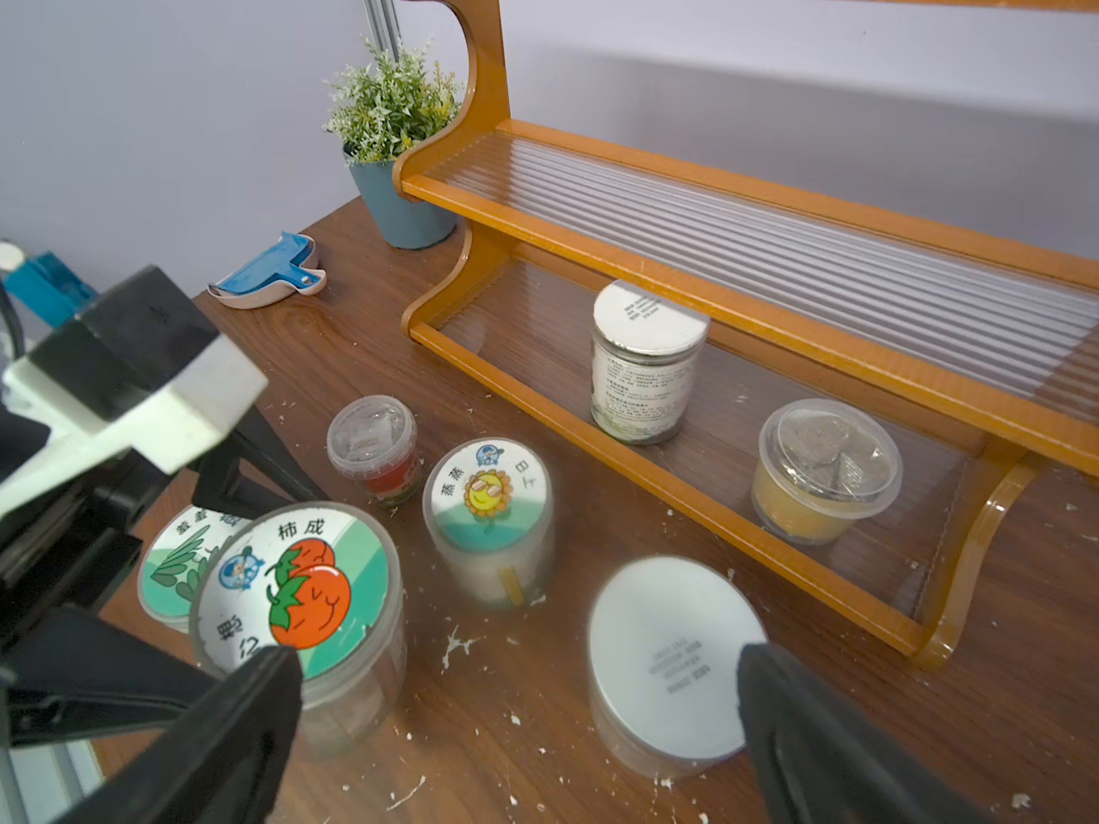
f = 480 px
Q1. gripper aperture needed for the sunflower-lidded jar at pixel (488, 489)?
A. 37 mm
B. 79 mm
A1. B.

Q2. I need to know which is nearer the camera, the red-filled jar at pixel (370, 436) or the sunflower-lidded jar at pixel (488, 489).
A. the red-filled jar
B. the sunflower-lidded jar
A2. B.

